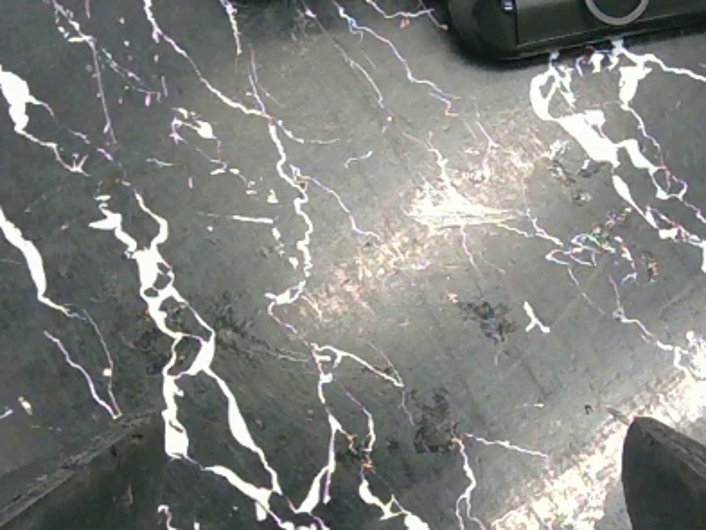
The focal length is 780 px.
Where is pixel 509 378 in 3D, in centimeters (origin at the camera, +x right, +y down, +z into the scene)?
(6.6, 4.8, 32.3)

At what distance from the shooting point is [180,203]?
0.343 meters

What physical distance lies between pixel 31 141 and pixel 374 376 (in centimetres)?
18.1

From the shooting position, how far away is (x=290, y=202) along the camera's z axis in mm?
341

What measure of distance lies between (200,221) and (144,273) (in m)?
0.033

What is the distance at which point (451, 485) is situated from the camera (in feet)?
1.040

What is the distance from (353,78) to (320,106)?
0.019 metres

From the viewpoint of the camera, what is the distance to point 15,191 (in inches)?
13.72

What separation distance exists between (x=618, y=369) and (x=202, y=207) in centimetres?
19.1

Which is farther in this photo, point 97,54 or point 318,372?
point 97,54

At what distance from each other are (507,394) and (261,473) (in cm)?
10.9

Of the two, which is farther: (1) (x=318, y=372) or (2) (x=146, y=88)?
(2) (x=146, y=88)

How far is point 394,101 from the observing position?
0.345 m

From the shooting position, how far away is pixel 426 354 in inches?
12.86

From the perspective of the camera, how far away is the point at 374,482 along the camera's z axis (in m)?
0.319

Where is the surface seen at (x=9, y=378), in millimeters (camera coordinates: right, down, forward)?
(-145, 49, 335)

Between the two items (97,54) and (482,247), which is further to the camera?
(97,54)

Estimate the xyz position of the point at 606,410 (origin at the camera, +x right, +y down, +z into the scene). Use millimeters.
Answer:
(107, 61, 318)

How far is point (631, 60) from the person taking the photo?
0.342 m

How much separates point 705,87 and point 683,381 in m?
0.130

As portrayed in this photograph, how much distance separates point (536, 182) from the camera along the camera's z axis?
33.6 cm
